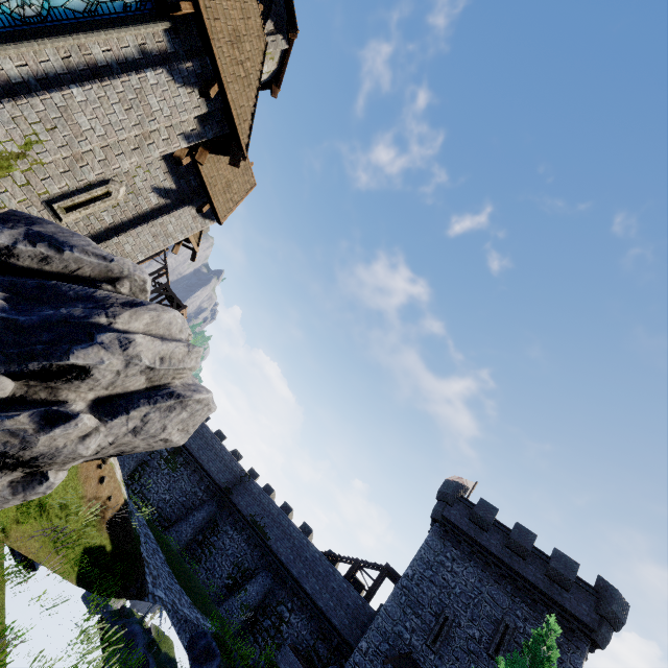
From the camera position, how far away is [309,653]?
23.3 meters

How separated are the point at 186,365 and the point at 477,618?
2452cm

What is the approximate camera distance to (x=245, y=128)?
892 cm

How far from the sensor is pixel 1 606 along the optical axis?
6.59m

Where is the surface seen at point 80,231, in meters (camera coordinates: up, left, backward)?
(3.01, 7.41, -9.77)

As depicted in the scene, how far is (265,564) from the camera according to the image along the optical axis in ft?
90.8

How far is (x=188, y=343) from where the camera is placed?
7.99 metres

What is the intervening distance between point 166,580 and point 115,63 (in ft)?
62.3

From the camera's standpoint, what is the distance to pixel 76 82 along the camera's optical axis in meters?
6.43

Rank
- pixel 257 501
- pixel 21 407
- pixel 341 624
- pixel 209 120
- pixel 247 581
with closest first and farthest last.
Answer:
pixel 21 407 < pixel 209 120 < pixel 341 624 < pixel 247 581 < pixel 257 501

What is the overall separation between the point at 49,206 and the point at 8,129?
3.71m

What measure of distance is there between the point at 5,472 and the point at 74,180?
233 inches

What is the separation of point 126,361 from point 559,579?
27333 mm

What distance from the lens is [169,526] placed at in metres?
30.0

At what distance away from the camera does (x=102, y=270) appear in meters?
7.28

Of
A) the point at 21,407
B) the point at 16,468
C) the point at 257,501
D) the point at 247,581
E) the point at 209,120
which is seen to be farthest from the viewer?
the point at 257,501

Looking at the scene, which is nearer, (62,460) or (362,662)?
(62,460)

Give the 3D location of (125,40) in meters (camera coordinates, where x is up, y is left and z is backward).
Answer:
(5.90, 4.18, -6.70)

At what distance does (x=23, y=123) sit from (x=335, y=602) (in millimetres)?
30728

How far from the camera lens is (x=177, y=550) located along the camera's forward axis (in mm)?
28453

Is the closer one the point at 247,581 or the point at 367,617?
the point at 367,617

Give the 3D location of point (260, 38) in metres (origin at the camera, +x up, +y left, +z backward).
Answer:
(8.66, 2.15, -9.77)
